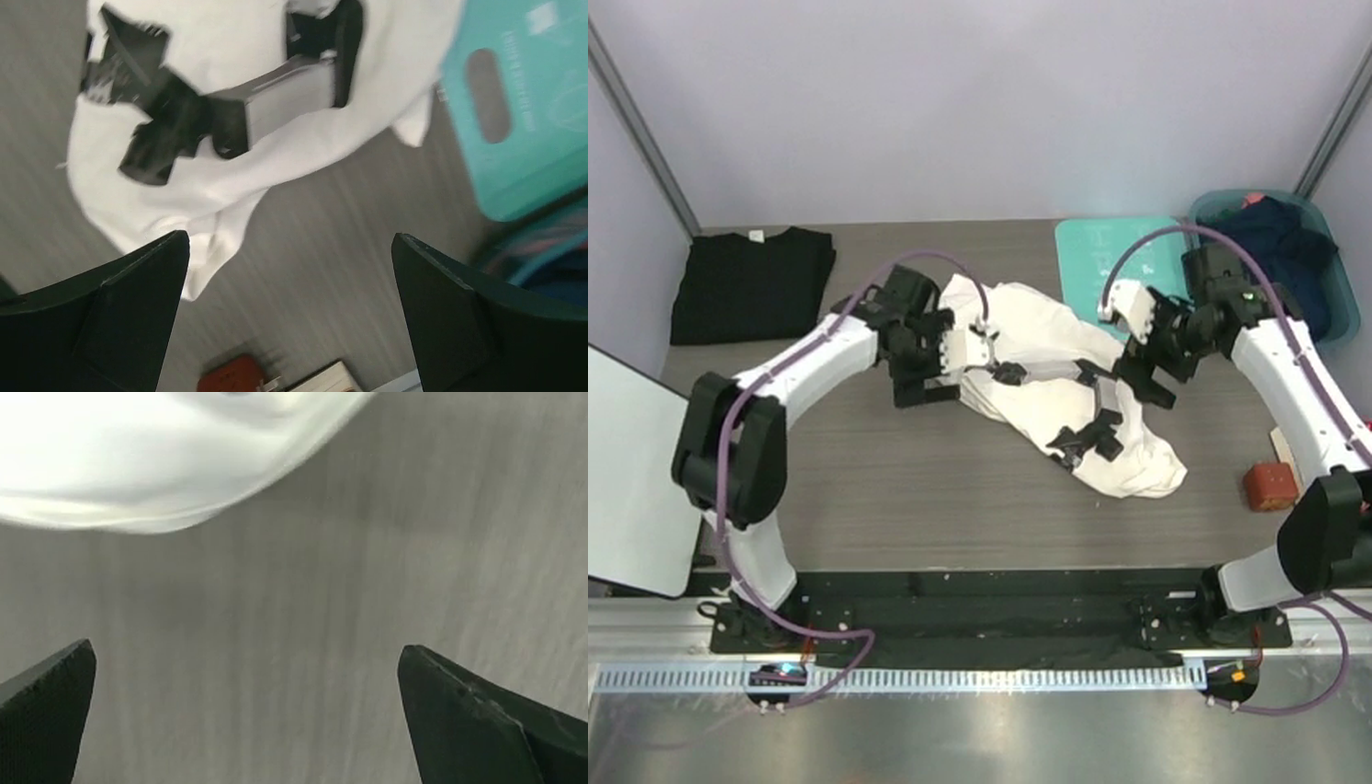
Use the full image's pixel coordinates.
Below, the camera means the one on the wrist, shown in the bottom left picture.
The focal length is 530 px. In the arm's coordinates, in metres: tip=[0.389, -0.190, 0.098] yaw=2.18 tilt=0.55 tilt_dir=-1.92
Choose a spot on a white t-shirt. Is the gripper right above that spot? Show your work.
White t-shirt: pixel (142, 409)
Where the gripper would land: (316, 556)
Gap right in the image ≈ -0.072 m
Gap up in the image ≈ 0.055 m
Image right, in the arm's axes = (cos(yaw), sin(yaw)) = (cos(2.18), sin(2.18)) = (-0.572, 0.820)
Image up, in the arm's axes = (-sin(yaw), cos(yaw)) = (-0.820, -0.572)
Move = gap right × image right + gap up × image up = -0.072 × (-0.572, 0.820) + 0.055 × (-0.820, -0.572) = (-0.004, -0.090) m
New position = tip + move = (0.389, -0.190) + (-0.004, -0.090) = (0.385, -0.280) m
Distance to move = √((-0.004)² + (-0.090)²) = 0.090 m
Lined up (within 0.02 m)? 0.090 ≥ 0.02, so no
